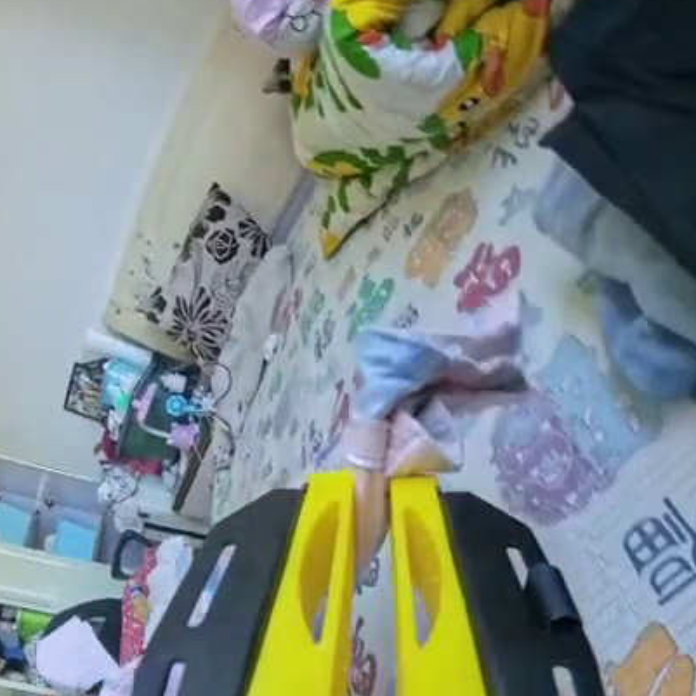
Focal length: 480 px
Which is closer to the camera if you compare the spot at pixel (323, 325) and the spot at pixel (9, 603)? Use a full sentence. Answer: In this photo, of the spot at pixel (323, 325) and the spot at pixel (9, 603), the one closer to the camera is the spot at pixel (323, 325).
In terms of distance from the camera, does the spot at pixel (611, 323) exceed the spot at pixel (157, 111)? Answer: No.
Going by depth from the camera, is the spot at pixel (271, 342) the nearer one relative to the spot at pixel (2, 471)? Answer: Yes.
What's the camera depth reading for the spot at pixel (153, 453)? Use a full sentence. Answer: Along the camera's viewing axis, the spot at pixel (153, 453) is 2.06 m out.
For the log: distance between the spot at pixel (153, 453) and the spot at pixel (271, 342)? Use a full sentence. Answer: In the real scene, the spot at pixel (153, 453) and the spot at pixel (271, 342) are separated by 1.04 m, point to point.
Tell me how far it is between the spot at pixel (157, 111) and the spot at pixel (323, 325). Use a full sentence. Answer: A straight line from the spot at pixel (157, 111) to the spot at pixel (323, 325) would be 1.25 m long.
